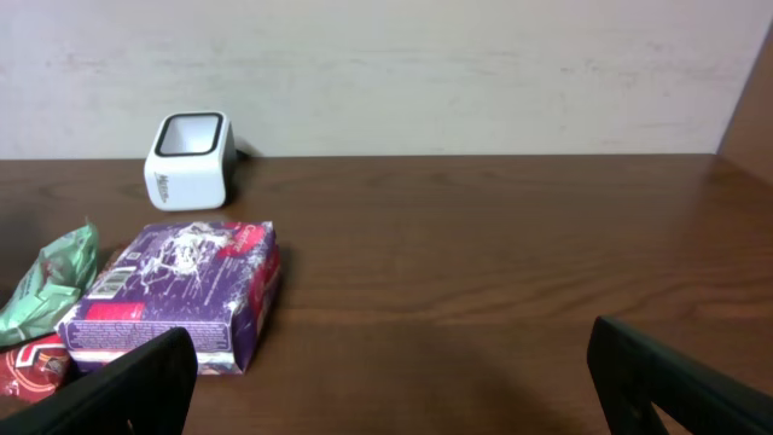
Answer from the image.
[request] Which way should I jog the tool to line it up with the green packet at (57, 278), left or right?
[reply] Left, as far as I can tell.
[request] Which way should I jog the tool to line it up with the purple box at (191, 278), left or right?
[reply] Left, as far as I can tell.
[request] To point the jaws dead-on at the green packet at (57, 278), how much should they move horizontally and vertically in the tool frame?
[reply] Shift 26.4 centimetres to the left and 10.5 centimetres down.
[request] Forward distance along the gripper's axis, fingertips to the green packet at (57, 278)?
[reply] Close to 19.0 centimetres.
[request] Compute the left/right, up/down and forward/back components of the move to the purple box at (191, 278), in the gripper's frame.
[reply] Measured from the fingertips in the gripper's own frame, the purple box at (191, 278) lies 13.7 centimetres to the left, 8.5 centimetres down and 16.1 centimetres forward.
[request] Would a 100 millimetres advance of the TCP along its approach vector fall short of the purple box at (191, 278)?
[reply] yes
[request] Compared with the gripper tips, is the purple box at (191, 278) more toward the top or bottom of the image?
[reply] The purple box at (191, 278) is nearer the top of the image than the gripper tips.
